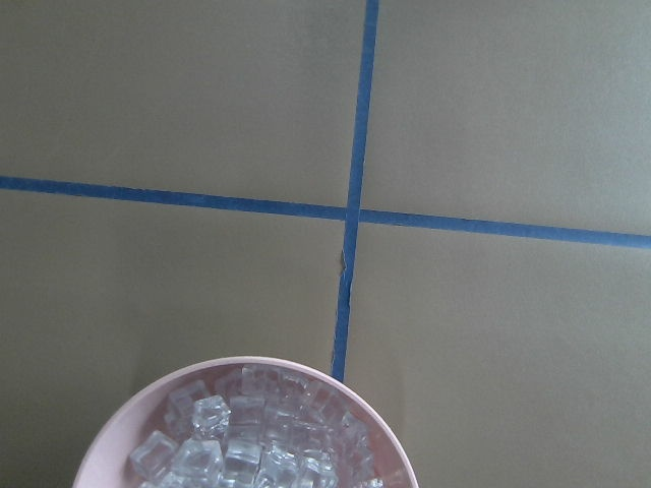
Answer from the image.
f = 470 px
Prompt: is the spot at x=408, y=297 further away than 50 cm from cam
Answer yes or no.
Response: no

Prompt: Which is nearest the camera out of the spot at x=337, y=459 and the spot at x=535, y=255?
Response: spot at x=337, y=459

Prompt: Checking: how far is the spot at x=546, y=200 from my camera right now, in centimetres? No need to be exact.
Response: 37

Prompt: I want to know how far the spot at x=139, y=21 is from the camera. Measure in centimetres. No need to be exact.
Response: 37

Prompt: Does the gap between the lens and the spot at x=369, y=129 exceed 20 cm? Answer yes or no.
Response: yes

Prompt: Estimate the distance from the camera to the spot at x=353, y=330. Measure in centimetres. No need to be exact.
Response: 36

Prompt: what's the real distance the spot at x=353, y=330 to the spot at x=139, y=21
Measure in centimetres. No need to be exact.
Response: 30

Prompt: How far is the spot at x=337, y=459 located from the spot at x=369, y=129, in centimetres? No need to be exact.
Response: 24

